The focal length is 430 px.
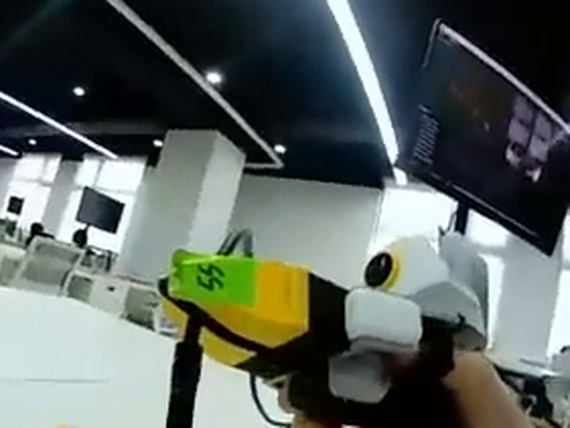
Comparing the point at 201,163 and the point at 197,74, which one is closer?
the point at 197,74

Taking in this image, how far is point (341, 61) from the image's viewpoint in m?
3.480

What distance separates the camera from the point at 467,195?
0.942 metres

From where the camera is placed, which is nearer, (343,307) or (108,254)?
(343,307)

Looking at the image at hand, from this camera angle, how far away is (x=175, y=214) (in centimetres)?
455.2

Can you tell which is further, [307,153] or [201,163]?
[307,153]

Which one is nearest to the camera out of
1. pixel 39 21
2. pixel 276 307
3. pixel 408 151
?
pixel 276 307

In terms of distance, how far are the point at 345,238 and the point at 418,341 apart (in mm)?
5382

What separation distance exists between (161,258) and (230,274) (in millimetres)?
4497

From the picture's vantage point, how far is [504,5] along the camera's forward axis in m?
2.344

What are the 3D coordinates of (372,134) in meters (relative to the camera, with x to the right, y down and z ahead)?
(0.978, -0.856, 4.603)

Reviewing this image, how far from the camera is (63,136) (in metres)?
5.601

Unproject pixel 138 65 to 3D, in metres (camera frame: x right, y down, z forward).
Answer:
(-1.434, -1.540, 4.025)

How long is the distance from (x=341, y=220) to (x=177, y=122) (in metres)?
2.449

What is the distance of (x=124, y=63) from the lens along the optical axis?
403.4 cm

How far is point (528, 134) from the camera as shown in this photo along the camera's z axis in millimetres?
972

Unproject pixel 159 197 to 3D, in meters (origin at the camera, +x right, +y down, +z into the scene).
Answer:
(-1.417, -0.189, 4.711)

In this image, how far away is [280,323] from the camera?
0.151 metres

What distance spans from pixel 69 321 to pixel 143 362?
0.241 metres

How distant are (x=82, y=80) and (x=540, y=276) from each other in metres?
5.766

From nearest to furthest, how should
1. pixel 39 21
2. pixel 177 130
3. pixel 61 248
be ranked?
pixel 61 248, pixel 39 21, pixel 177 130

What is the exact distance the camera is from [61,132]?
18.136 ft

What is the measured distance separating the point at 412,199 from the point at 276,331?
5320 mm
